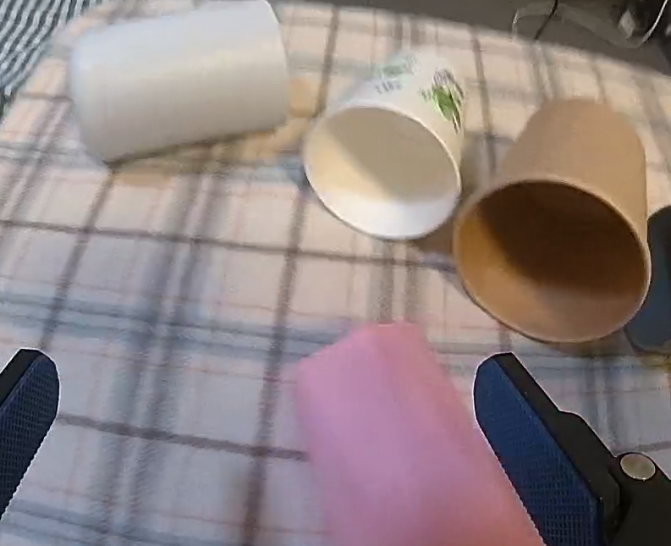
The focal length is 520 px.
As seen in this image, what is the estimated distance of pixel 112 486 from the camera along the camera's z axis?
0.573 feet

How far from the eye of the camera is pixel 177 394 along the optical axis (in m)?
0.198

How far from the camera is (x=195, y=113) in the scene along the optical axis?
22.4cm

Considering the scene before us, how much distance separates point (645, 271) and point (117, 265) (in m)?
0.221

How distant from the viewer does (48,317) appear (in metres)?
0.203

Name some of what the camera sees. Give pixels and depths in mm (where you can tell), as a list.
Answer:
- plaid-covered table (149, 308): 213 mm
- pink faceted cup (411, 486)

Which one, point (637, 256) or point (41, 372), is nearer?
point (41, 372)

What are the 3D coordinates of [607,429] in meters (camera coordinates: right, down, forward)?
(0.129, 0.076, 0.213)

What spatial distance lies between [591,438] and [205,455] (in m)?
0.147

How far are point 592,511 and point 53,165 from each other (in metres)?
0.272

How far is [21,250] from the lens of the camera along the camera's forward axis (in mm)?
215

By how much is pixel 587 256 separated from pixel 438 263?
0.080 meters

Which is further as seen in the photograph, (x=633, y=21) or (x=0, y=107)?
(x=633, y=21)

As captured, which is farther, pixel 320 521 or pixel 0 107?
pixel 0 107

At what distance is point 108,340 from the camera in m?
0.203

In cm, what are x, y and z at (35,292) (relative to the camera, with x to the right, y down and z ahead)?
(-13.3, 1.2, 20.7)

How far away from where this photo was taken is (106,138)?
8.55 inches

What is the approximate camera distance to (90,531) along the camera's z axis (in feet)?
0.539
